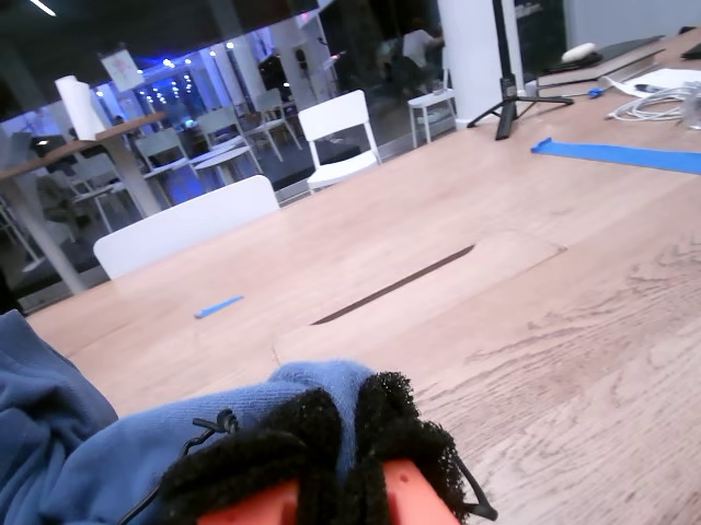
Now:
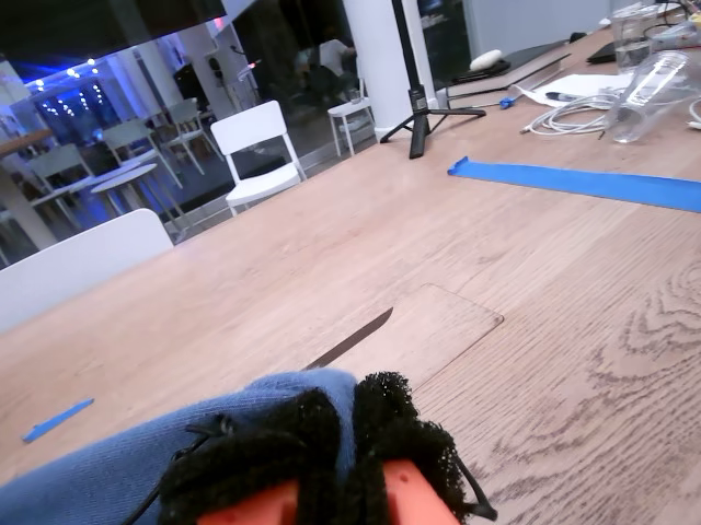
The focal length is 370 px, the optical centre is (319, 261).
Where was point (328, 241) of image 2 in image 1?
[417, 202]
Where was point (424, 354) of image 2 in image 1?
[500, 270]
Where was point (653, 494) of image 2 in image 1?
[658, 336]
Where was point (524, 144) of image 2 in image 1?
[606, 129]
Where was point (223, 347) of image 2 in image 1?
[335, 269]
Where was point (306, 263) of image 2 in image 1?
[398, 217]
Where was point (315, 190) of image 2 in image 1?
[401, 167]
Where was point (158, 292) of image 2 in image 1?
[270, 238]
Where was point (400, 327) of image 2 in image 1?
[481, 255]
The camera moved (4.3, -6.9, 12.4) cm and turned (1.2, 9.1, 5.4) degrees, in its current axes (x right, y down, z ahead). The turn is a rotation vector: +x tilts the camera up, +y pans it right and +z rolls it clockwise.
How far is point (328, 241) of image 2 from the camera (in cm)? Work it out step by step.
Same point in image 1: (417, 202)
Lens distortion: small
Without the rotation = (417, 202) rotated by (-1.2, -9.1, -5.4) degrees = (351, 205)
Disparity in y = 205 - 241 = -36 px
Pixels from centre = 205 - 261 = -56 px
Depth = (focal length * move down - pixels from centre * move ahead) / disparity = (370 * (-6.9) - (-56) * 12.4) / (-36) = (-2553 - (-694.4)) / (-36) = -1858.6 / (-36) = 51.6 cm
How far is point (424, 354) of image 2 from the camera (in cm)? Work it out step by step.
Same point in image 1: (500, 270)
Lens distortion: small
Without the rotation = (500, 270) rotated by (-1.2, -9.1, -5.4) degrees = (432, 264)
Disparity in y = 264 - 354 = -90 px
Pixels from centre = 264 - 261 = 3 px
Depth = (focal length * move down - pixels from centre * move ahead) / disparity = (370 * (-6.9) - 3 * 12.4) / (-90) = (-2553 - 37.2) / (-90) = -2590.2 / (-90) = 28.8 cm
